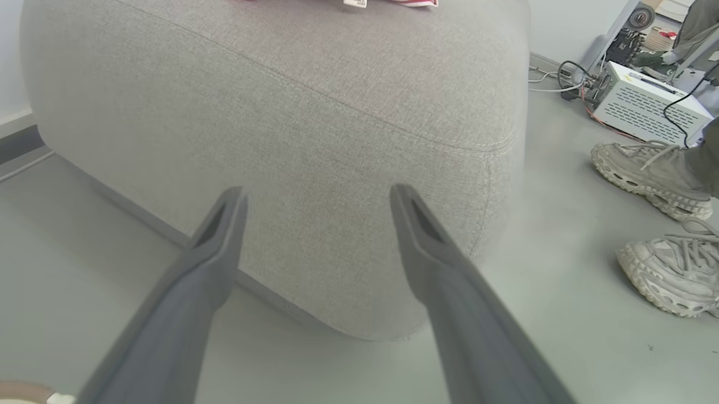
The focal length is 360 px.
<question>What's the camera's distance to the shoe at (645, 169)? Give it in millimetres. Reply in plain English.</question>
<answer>From the lens, the shoe at (645, 169) is about 896 mm away.</answer>
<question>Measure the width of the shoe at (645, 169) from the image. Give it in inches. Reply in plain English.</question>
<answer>The span of the shoe at (645, 169) from edge to edge is 5.5 in.</answer>
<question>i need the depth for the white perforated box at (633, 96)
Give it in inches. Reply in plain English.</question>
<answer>The estimated depth of the white perforated box at (633, 96) from the camera is 45.0 in.</answer>
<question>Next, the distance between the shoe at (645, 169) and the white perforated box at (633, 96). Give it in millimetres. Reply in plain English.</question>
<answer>The estimated distance from the white perforated box at (633, 96) to the shoe at (645, 169) is 389 mm.</answer>
